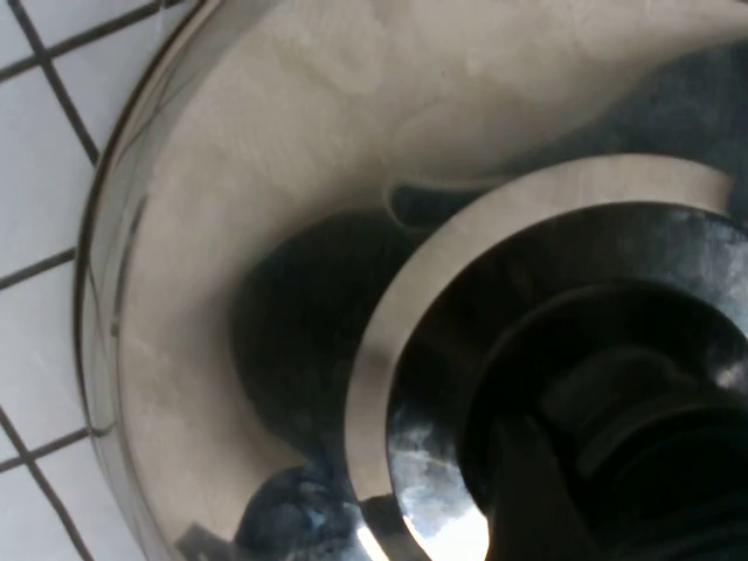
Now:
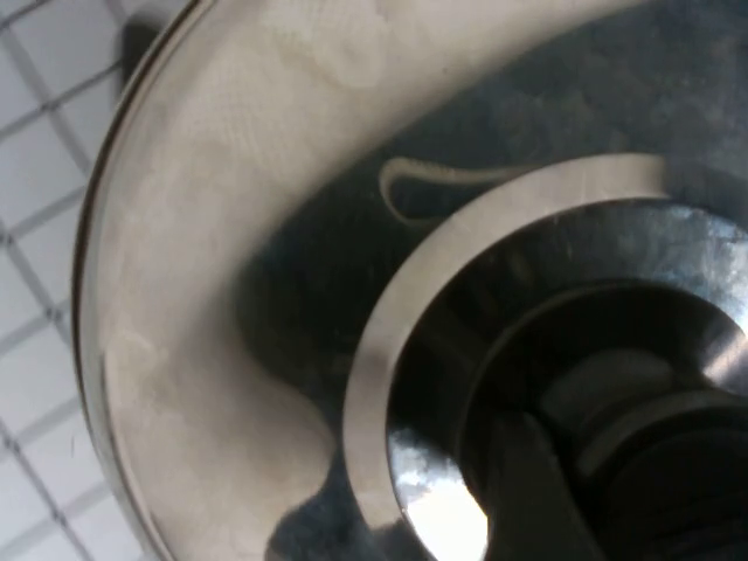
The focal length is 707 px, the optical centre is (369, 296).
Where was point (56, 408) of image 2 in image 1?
out of view
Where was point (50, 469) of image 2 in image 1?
out of view
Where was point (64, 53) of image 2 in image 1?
out of view
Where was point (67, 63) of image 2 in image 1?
out of view
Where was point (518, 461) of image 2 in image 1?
on the gripper
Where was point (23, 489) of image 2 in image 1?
out of view
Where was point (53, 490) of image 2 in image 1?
out of view
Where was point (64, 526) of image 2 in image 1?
out of view
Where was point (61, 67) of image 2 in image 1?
out of view
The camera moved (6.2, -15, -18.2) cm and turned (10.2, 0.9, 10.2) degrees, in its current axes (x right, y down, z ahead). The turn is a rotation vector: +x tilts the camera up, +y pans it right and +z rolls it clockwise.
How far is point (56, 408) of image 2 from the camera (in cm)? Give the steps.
Same point in image 1: out of view, so can't triangulate
Depth by eye ≈ 31.4 cm
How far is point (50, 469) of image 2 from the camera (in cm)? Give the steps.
Same point in image 1: out of view, so can't triangulate
Depth by eye ≈ 31.4 cm
